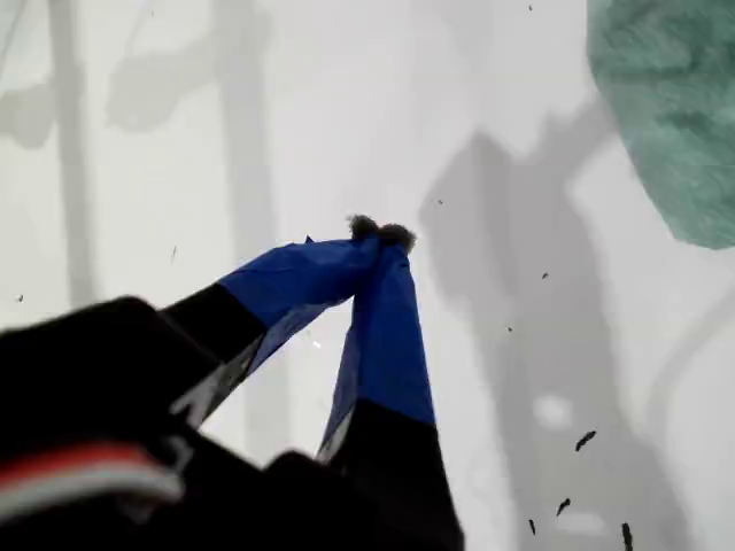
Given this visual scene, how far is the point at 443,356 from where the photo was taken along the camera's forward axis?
265mm

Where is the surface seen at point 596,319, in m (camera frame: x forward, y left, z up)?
(0.229, -0.094, -0.018)

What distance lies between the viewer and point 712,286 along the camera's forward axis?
0.679 ft

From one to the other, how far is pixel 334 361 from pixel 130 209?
0.168m

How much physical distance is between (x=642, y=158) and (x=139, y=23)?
279mm

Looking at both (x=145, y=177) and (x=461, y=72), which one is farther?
(x=145, y=177)

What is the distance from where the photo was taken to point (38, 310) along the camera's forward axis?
424mm

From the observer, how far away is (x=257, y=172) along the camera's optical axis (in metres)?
0.301

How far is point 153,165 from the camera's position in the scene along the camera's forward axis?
339 millimetres

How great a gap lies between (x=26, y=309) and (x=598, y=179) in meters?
0.411

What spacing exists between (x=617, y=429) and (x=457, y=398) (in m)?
0.068

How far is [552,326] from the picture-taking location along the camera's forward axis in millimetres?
238

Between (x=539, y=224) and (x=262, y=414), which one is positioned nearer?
(x=539, y=224)

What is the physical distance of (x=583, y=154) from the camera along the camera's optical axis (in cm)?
22.2

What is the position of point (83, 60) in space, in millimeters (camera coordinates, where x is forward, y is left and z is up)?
(354, 175, 135)

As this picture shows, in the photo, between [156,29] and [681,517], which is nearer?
[681,517]

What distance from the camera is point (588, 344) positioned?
9.13 inches

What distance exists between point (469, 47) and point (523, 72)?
0.085 feet

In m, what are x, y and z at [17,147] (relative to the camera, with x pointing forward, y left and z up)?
(0.402, 0.245, 0.091)

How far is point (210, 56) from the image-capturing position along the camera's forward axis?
0.304 m

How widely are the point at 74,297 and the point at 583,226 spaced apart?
13.45 inches
